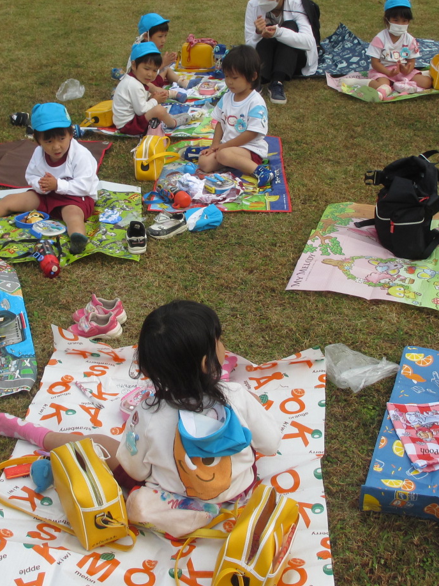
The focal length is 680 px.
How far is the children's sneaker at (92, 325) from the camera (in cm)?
400.4
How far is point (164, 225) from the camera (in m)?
4.98
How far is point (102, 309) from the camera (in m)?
4.10
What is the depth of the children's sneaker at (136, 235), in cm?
478.5
